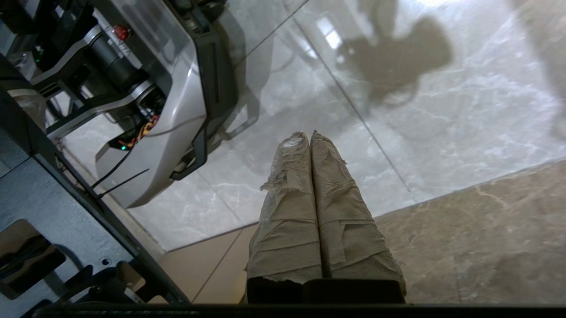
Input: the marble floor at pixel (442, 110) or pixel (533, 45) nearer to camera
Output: pixel (533, 45)
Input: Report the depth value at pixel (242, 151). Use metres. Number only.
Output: 0.908
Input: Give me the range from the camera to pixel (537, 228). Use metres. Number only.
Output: 0.510
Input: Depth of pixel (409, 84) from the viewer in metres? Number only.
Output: 0.633
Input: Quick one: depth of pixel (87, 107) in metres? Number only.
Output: 0.672
